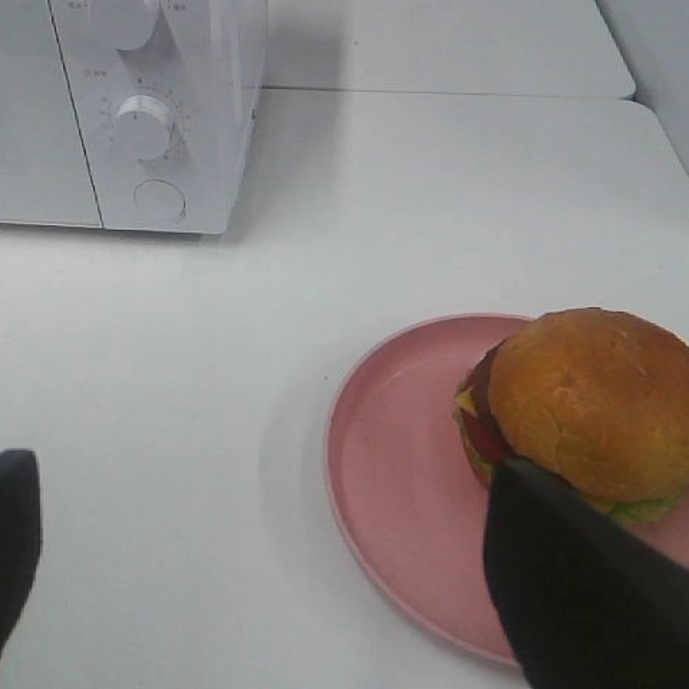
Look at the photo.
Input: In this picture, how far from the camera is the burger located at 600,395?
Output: approx. 30.7 cm
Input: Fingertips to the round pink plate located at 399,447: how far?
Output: approx. 29.1 cm
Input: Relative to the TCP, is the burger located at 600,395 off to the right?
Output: yes
